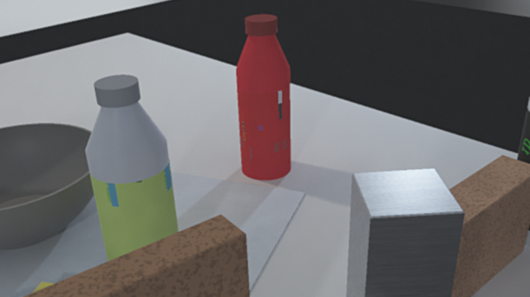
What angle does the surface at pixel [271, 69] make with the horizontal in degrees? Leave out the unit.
67

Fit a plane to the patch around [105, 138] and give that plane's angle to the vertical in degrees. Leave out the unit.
27

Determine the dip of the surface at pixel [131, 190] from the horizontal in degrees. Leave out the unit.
90

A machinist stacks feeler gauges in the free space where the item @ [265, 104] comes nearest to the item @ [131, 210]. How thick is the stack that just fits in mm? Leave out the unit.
134

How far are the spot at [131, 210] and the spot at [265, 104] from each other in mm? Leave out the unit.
191

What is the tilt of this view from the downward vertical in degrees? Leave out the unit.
63

